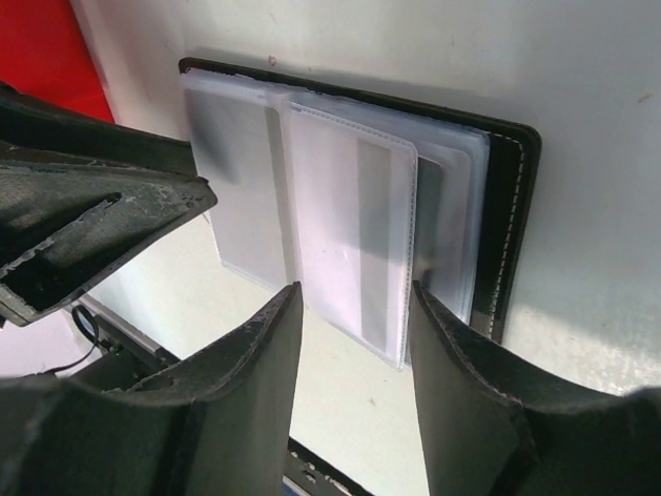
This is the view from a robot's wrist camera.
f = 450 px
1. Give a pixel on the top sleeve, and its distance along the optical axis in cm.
(351, 217), 16 centimeters
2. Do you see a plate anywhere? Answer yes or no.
no
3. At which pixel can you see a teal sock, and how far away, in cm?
not found
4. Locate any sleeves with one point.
(373, 233)
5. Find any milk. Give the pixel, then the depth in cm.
can't see any milk
